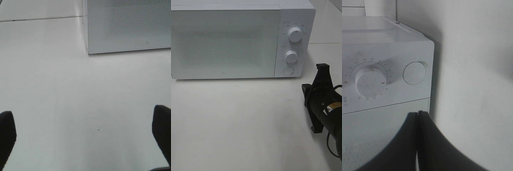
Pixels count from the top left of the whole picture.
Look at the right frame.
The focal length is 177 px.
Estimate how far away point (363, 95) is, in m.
0.219
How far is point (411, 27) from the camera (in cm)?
37.9
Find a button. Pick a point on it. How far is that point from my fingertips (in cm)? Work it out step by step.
Where the fingertips would meet: pixel (417, 124), depth ≈ 12.0 cm
Button: pixel (414, 73), depth ≈ 25.4 cm
Ahead = object depth - fingertip depth = 25.4 - 12.0 = 13.4 cm
Right of the fingertips ≈ -0.4 cm
Down from the fingertips ≈ -3.9 cm
Straight-line distance = √(ahead² + right² + down²) = √(13.4² + (-0.4)² + (-3.9)²) = 14.0 cm
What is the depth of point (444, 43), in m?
0.257
